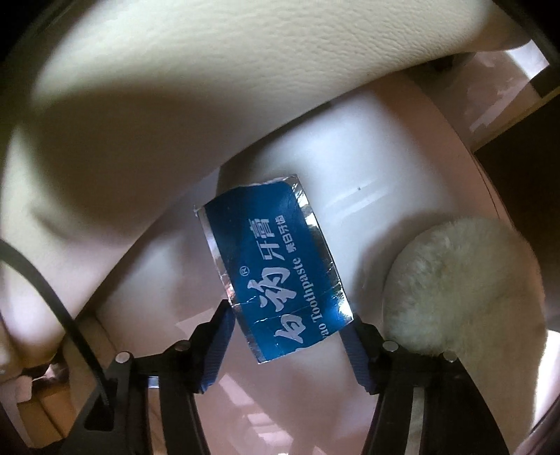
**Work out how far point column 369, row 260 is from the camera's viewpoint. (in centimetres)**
12 cm

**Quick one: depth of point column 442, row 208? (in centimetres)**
11 cm

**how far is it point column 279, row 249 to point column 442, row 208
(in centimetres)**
11 cm

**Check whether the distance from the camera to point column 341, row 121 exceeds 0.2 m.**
no

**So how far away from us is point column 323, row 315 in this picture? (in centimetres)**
9 cm

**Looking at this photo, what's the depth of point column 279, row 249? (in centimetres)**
9 cm

